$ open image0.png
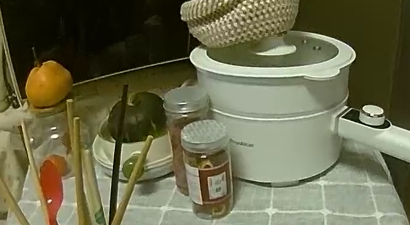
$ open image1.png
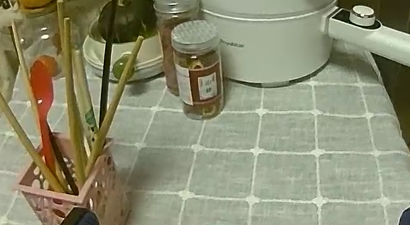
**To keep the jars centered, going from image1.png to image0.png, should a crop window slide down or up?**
down

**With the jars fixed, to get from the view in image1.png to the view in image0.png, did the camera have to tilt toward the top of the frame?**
yes

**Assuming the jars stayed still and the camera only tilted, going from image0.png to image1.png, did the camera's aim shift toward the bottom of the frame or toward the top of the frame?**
toward the bottom of the frame

